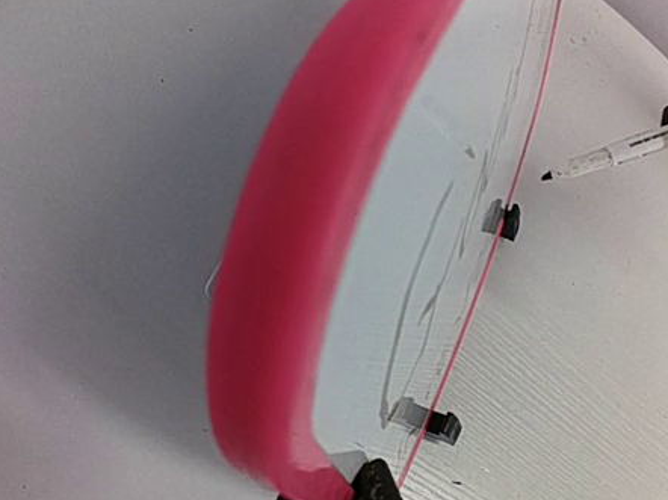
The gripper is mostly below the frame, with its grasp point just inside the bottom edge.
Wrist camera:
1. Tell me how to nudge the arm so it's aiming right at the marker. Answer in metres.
0.141 metres to the right, then 0.030 metres up
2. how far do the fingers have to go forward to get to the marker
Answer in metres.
0.138 metres
